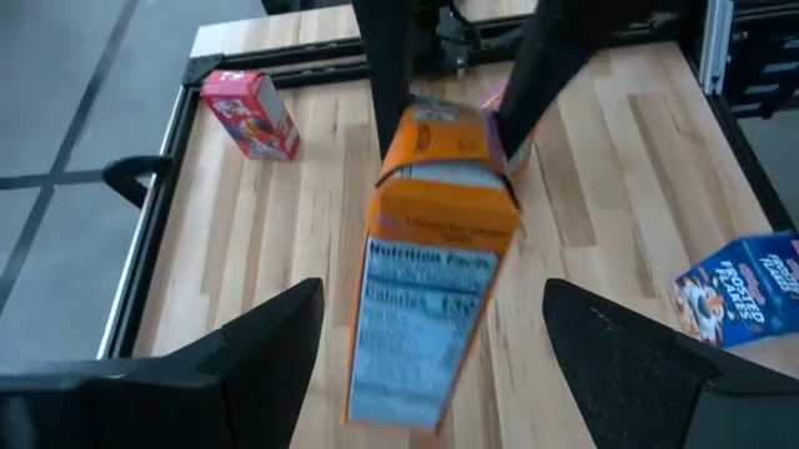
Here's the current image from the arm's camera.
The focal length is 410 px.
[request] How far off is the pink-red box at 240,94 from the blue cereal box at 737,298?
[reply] 52 cm
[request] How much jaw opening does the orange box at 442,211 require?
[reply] 4 cm
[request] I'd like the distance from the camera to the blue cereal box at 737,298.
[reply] 33 cm
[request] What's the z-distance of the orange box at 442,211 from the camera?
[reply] 10 cm
